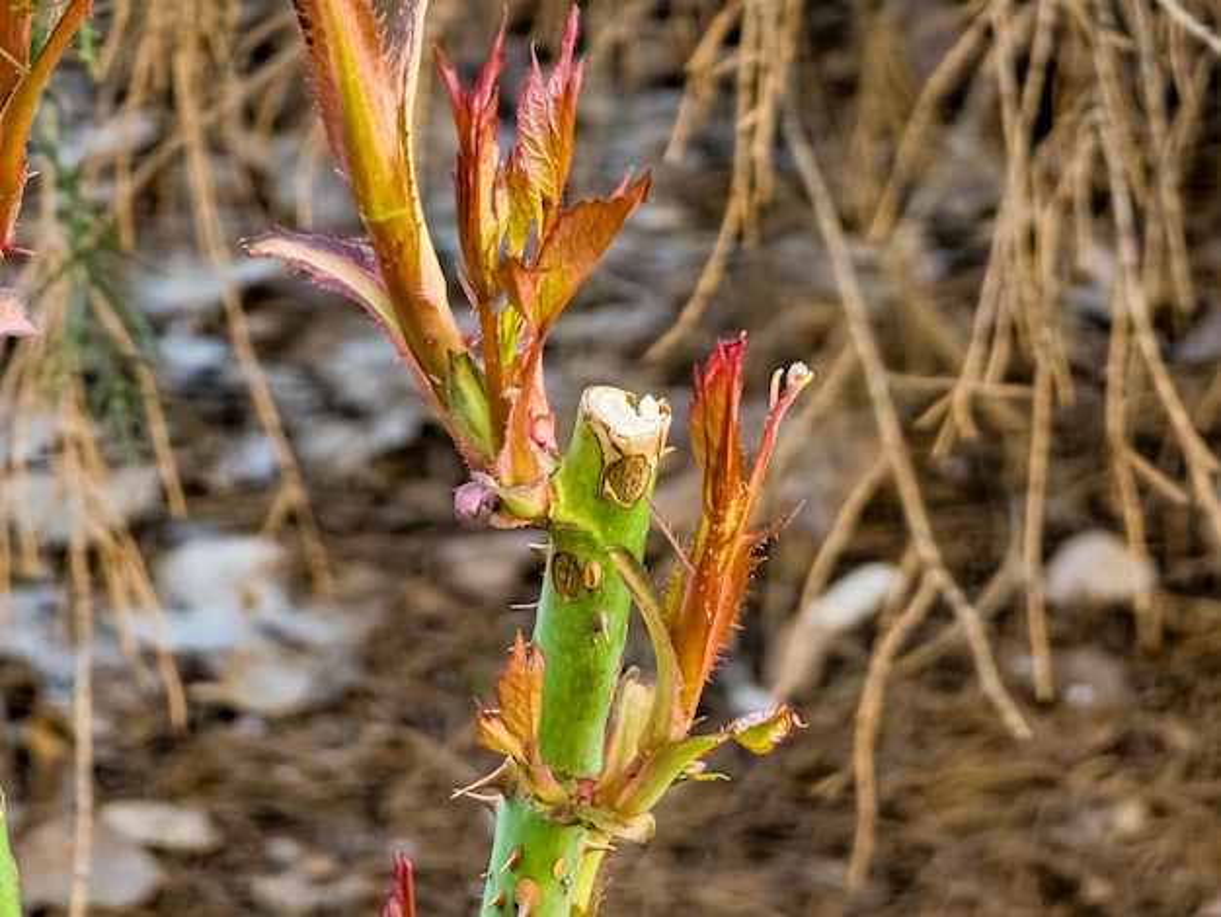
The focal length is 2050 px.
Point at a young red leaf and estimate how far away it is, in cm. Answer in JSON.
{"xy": [722, 516], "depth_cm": 25.4}
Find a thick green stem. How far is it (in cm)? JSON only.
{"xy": [590, 570], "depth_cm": 26.4}
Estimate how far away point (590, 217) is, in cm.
24.3
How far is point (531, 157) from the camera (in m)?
0.250
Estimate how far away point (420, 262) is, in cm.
25.1
